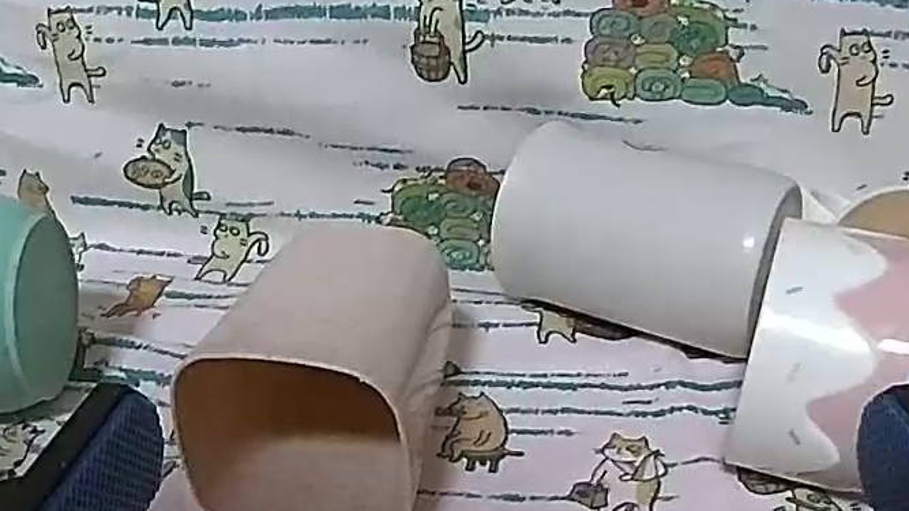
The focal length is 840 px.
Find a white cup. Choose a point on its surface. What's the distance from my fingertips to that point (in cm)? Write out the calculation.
Where the fingertips would meet: at (519, 378), depth ~ 12.9 cm
White cup: at (615, 233), depth ~ 32.0 cm
Forward = object depth - fingertip depth = 32.0 - 12.9 = 19.1 cm
Right of the fingertips ~ 3.8 cm
Down from the fingertips ~ -0.3 cm
Distance = sqrt(forward**2 + right**2 + down**2) = sqrt(19.1**2 + 3.8**2 + (-0.3)**2) = 19.5 cm
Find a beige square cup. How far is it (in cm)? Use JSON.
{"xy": [274, 405], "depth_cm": 26.3}
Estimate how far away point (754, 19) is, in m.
0.374
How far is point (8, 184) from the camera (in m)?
0.408
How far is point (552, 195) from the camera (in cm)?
33.2
